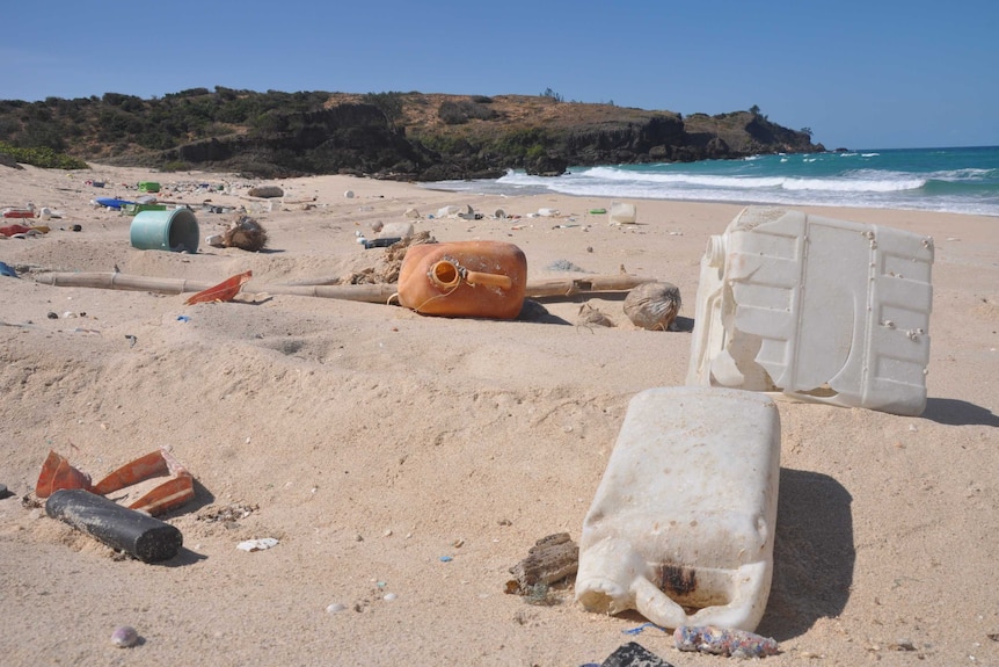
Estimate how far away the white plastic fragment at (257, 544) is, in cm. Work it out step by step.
Opposite edges: (236, 546), (279, 543)
Actual size ≈ 15.9 cm
Size in pixels = √((279 - 236)² + (546 - 543)²) = 43 px
Focal length ≈ 850 px
Depth = focal length × actual size / size in pixels = 850 × 15.9 / 43 = 314.3 cm
